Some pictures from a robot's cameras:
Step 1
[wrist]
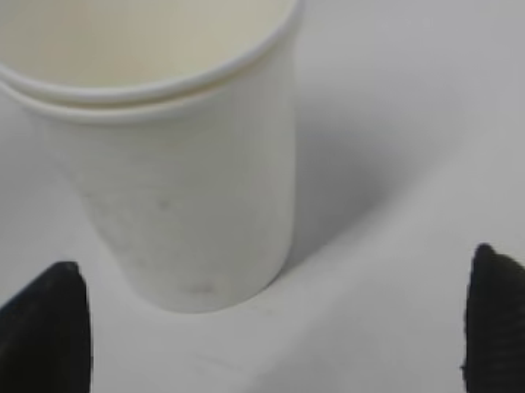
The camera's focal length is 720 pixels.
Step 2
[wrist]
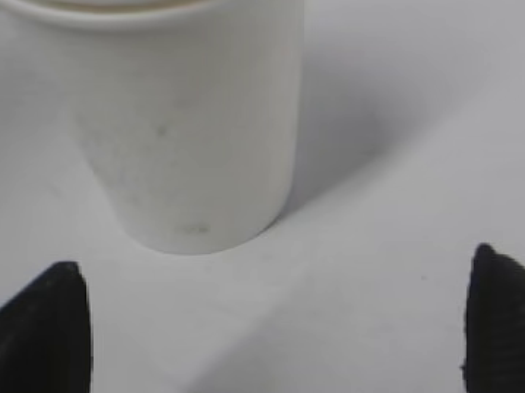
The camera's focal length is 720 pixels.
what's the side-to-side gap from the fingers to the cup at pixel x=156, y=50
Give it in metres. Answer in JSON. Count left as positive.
{"left_m": 0.021}

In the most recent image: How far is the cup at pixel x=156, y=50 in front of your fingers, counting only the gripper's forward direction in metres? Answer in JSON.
{"answer_m": 0.026}

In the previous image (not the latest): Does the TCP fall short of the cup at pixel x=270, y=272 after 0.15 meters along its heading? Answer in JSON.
{"answer": false}

